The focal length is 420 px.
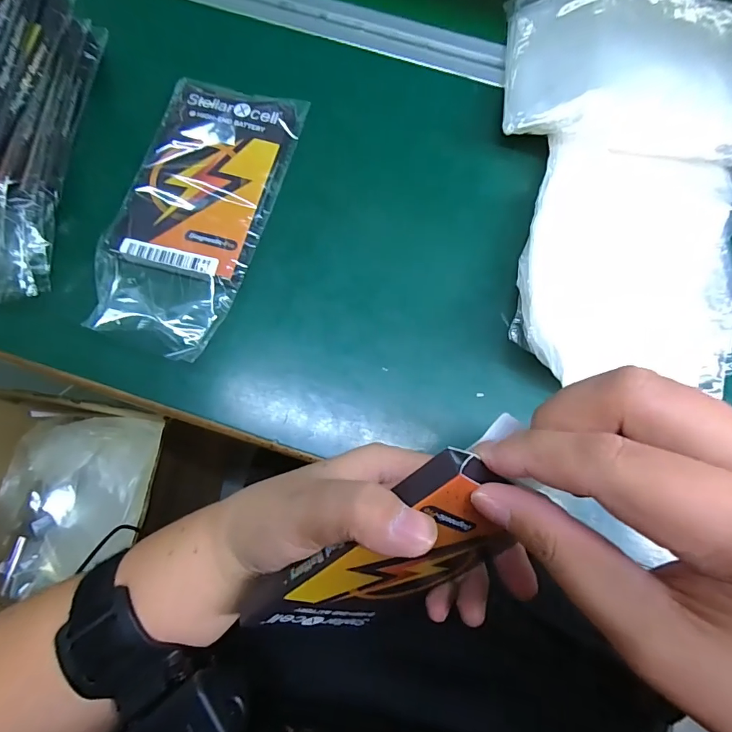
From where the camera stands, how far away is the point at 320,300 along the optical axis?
269 millimetres

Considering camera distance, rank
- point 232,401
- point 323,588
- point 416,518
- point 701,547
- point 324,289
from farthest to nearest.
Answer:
1. point 324,289
2. point 232,401
3. point 323,588
4. point 416,518
5. point 701,547

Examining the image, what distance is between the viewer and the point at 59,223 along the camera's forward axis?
0.920 ft

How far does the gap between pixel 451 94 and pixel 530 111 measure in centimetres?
7.1

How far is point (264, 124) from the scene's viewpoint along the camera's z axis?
0.934ft

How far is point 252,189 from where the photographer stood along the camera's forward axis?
0.896ft

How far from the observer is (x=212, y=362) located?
0.796 feet

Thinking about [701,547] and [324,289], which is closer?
[701,547]

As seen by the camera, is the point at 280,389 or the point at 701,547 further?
the point at 280,389

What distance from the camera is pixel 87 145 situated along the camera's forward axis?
0.309 meters

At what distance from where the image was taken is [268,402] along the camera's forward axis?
0.805ft

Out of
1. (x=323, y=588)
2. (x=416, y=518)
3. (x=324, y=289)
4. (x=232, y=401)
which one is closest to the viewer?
(x=416, y=518)

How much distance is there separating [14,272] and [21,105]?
97 mm

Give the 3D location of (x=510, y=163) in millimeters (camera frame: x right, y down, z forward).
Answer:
(100, -141, 293)

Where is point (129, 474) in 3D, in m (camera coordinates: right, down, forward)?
(-0.471, 0.216, 0.843)

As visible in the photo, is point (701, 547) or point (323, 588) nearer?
point (701, 547)

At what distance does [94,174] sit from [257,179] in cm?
14.1

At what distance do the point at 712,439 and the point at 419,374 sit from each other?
163mm

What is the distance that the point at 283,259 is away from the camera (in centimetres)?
27.0

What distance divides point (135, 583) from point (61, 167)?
0.880 feet

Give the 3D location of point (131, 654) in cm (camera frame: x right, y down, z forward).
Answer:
(-10.7, 13.1, 19.2)

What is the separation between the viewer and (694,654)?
4.04 inches

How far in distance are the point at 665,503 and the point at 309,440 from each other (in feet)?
0.584
